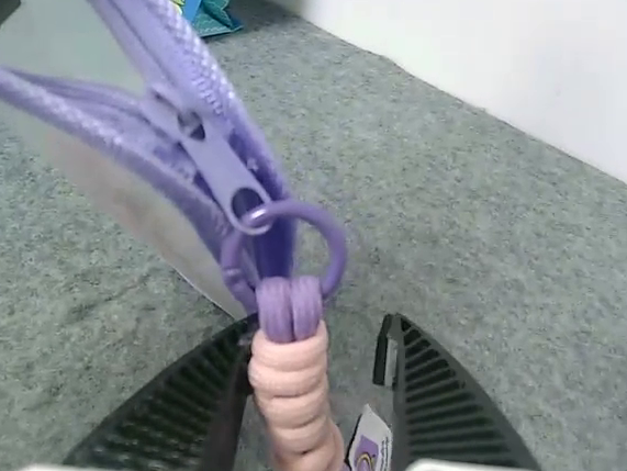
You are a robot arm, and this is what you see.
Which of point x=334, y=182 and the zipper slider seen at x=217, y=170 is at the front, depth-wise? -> zipper slider seen at x=217, y=170
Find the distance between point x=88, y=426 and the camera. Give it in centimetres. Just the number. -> 22.0
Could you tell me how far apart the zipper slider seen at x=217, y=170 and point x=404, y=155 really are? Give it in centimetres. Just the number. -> 29.5
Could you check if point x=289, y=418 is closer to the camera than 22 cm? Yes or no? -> yes
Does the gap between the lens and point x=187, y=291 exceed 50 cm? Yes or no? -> no
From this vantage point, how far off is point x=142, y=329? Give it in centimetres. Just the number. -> 25.5
